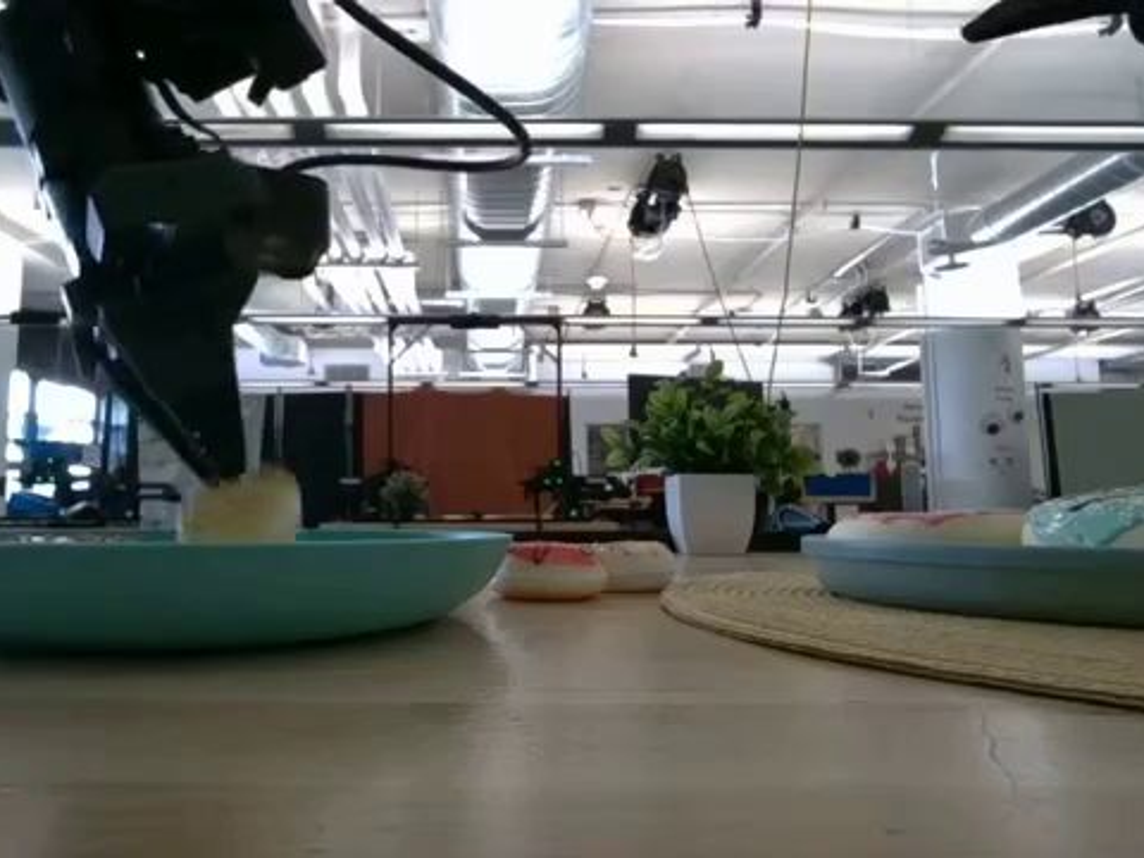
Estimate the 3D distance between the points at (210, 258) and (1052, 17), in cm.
37.1
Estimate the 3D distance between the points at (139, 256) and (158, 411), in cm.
6.9
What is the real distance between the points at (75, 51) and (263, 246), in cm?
10.3
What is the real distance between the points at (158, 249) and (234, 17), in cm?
10.2
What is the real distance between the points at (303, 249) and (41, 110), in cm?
11.5
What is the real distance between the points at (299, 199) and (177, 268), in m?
0.075
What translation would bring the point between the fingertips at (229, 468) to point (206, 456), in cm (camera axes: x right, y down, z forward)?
-1.3, -0.5, 0.9
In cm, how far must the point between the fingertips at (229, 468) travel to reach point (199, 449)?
2.0
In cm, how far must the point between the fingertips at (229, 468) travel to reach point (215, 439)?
2.2
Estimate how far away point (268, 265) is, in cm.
37.7
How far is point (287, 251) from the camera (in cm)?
36.5
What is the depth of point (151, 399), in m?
0.334
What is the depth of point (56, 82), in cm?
30.8
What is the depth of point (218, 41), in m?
0.314
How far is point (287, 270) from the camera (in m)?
0.381
